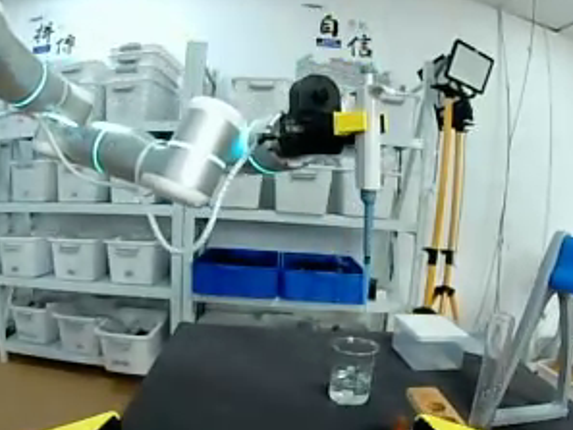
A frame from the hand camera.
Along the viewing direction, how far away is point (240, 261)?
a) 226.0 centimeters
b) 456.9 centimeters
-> a) 226.0 centimeters
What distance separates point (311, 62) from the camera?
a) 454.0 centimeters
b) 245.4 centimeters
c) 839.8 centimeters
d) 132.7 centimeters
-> b) 245.4 centimeters
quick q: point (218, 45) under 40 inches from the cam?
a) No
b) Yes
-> a) No
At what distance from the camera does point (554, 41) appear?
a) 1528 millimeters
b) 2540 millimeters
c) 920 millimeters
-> b) 2540 millimeters
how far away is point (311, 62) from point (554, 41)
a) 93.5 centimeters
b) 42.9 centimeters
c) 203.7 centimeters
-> c) 203.7 centimeters
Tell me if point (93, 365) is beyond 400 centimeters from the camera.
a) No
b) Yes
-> a) No
